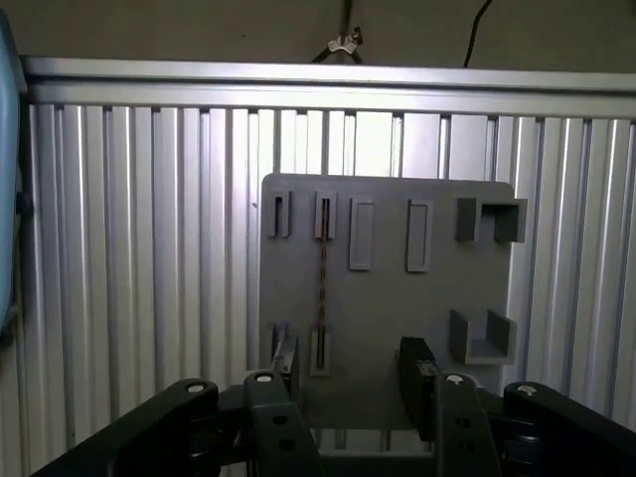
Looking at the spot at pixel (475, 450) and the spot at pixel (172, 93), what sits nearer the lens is the spot at pixel (475, 450).
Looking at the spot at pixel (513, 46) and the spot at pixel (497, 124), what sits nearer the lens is the spot at pixel (497, 124).
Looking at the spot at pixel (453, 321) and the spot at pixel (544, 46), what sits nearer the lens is the spot at pixel (453, 321).
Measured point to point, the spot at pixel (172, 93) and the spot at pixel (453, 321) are 0.30 m apart.
